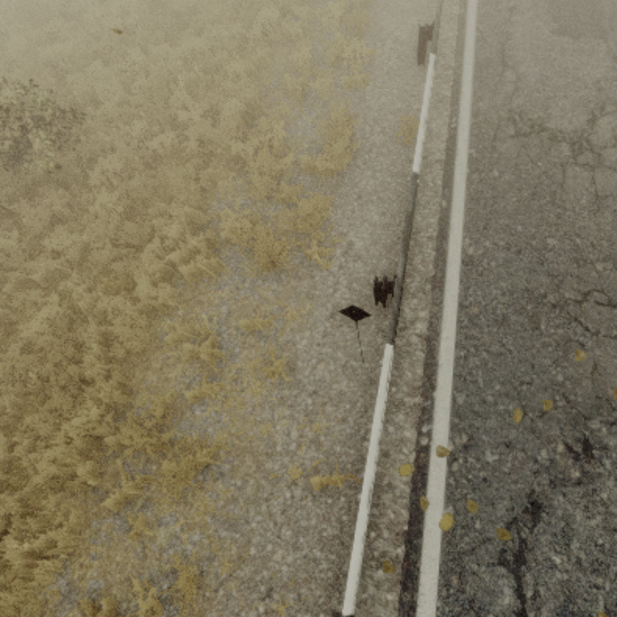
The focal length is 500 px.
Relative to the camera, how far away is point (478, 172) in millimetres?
6956

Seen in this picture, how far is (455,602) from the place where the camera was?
15.3 ft

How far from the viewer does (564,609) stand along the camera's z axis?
14.6 feet

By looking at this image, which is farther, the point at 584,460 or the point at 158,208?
the point at 158,208

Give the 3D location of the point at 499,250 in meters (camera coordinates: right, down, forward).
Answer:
(2.49, -0.77, 6.26)

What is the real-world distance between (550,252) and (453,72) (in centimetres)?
412

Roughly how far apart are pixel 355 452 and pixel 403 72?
6.64 m

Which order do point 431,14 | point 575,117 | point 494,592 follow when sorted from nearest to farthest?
point 494,592 → point 575,117 → point 431,14

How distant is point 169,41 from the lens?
10.5m

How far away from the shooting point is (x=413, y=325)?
6148mm

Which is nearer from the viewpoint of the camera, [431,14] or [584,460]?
[584,460]

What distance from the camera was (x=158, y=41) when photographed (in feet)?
33.3

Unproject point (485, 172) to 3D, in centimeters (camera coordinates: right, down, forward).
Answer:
(258, -199, 693)

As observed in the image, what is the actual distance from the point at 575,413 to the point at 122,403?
5.19 meters

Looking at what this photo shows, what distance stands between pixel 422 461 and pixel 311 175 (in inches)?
178

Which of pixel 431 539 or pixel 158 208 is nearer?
pixel 431 539

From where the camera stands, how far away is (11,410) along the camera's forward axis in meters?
6.58

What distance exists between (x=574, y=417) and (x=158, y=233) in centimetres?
598

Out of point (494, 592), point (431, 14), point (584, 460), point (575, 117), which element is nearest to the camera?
point (494, 592)

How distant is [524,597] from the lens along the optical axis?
4556 mm

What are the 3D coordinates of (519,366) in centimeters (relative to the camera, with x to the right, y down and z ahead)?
(237, 62, 550)

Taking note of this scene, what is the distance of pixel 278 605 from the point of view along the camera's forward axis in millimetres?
5021

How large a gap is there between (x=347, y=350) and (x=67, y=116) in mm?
6275
